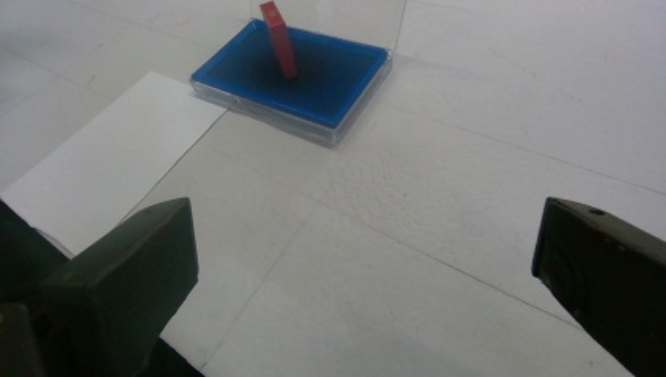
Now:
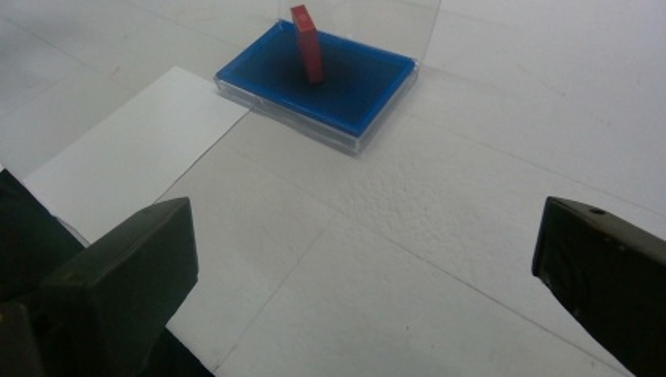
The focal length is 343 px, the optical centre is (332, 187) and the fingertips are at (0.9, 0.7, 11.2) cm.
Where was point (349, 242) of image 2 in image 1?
[330, 232]
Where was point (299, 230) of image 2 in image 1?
[280, 223]
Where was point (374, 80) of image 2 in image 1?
[348, 72]
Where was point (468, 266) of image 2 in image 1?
[449, 247]
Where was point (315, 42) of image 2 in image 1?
[286, 37]
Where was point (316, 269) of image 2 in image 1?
[299, 261]
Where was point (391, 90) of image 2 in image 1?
[366, 80]
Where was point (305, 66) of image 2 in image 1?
[279, 63]
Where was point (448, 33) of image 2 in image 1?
[419, 22]
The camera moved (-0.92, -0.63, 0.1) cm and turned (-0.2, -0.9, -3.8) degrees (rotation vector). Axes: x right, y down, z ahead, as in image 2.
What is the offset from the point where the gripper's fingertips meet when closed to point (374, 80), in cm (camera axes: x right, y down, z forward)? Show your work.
Match in image 1: (348, 72)
Lens distortion: small
Corrected for the turn = (348, 72) rotated by (0.2, 0.9, 3.8) degrees = (361, 72)
Shift in x = 361 − 374 = -13 px
Pixels from centre = 361 − 332 = 29 px
Depth = (focal length × move right − pixels from centre × move ahead) / shift = (343 × (-0.92) − 29 × 0.1) / (-13) = (-315.56 − 2.9) / (-13) = -318.46 / (-13) = 24.5 cm
Right of the camera = (x − centre x) × depth / focal length = (374 − 332) × 24.5 / 343 = 3.0 cm
Down from the camera = (y − centre y) × depth / focal length = (80 − 187) × 24.5 / 343 = -7.6 cm
Offset = (right, down, depth) − fingertips = (3.0, -7.6, 24.5) − (0.9, 0.7, 11.2) = (2.1, -8.3, 13.3) cm
Would closing now pinch that exact spot? no
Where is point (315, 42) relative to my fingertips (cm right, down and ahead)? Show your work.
Match in image 1: (286, 37)
Lens distortion: small
Corrected for the turn = (286, 37) rotated by (0.2, 0.9, 3.8) degrees = (301, 33)
Shift in x = 301 − 315 = -14 px
Pixels from centre = 301 − 332 = -31 px
Depth = (focal length × move right − pixels from centre × move ahead) / shift = (343 × (-0.92) − (-31) × 0.1) / (-14) = (-315.56 − (-3.1)) / (-14) = -312.46 / (-14) = 22.3 cm
Right of the camera = (x − centre x) × depth / focal length = (315 − 332) × 22.3 / 343 = -1.1 cm
Down from the camera = (y − centre y) × depth / focal length = (42 − 187) × 22.3 / 343 = -9.4 cm
Offset = (right, down, depth) − fingertips = (-1.1, -9.4, 22.3) − (0.9, 0.7, 11.2) = (-2.0, -10.1, 11.1) cm
Would closing now pinch that exact spot? no
